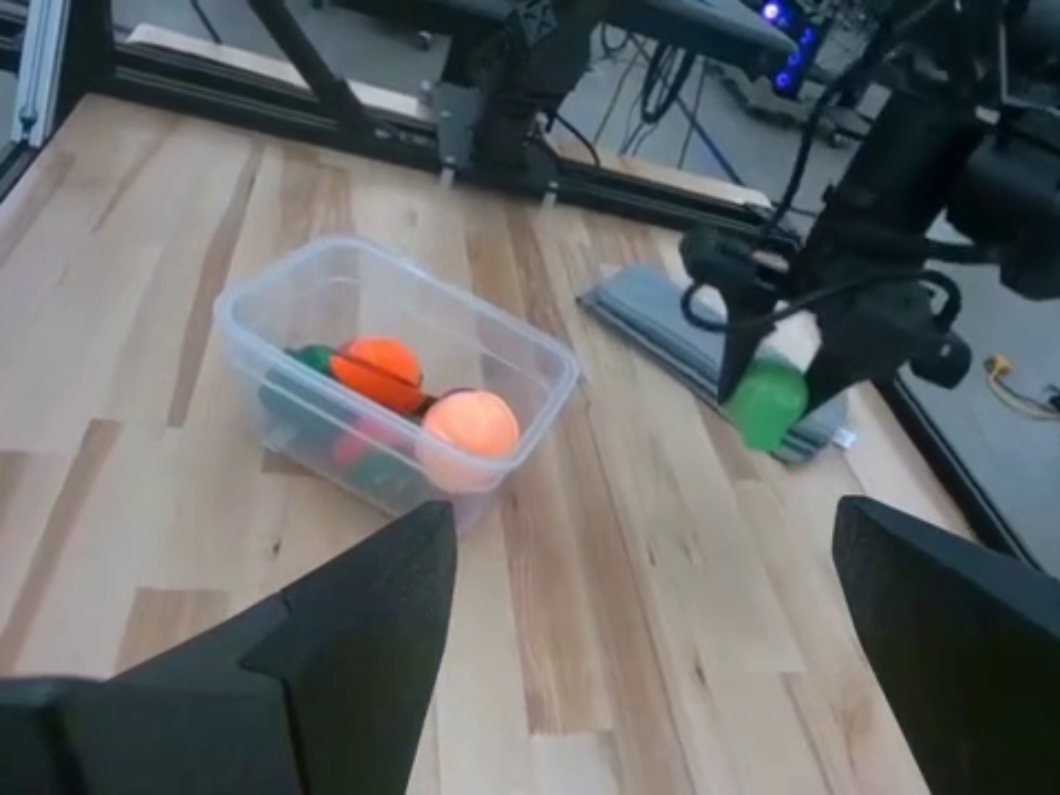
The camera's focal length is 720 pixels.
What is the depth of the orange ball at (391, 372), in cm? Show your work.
True span ≈ 4.6 cm
Edges: (341, 348), (420, 387)
Span in pixels = √((420 − 341)² + (387 − 348)²) = 88 px
Depth = focal length × true span / span in pixels = 720 × 4.6 / 88 = 37.6 cm
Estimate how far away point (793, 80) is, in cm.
467.1
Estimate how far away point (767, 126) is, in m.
4.546
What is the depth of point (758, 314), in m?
0.416
